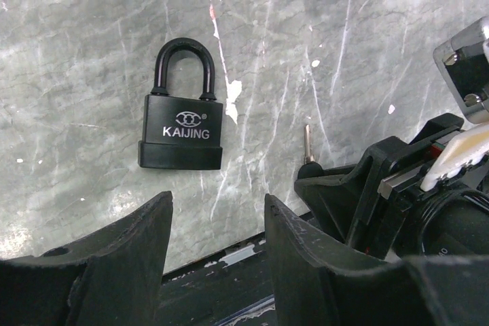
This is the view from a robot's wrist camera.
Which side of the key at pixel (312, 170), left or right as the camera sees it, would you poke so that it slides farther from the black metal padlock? Left
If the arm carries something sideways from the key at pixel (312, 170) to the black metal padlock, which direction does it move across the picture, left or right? Left
